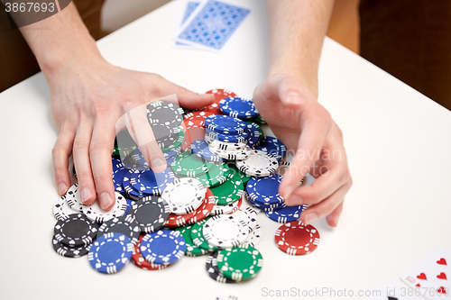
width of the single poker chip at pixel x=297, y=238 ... 38 millimetres
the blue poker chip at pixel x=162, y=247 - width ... 39 millimetres
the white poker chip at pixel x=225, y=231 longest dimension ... 40 millimetres
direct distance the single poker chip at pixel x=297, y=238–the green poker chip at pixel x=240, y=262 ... 60 millimetres
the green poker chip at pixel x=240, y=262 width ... 38 millimetres
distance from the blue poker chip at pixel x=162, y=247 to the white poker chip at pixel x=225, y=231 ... 56 millimetres
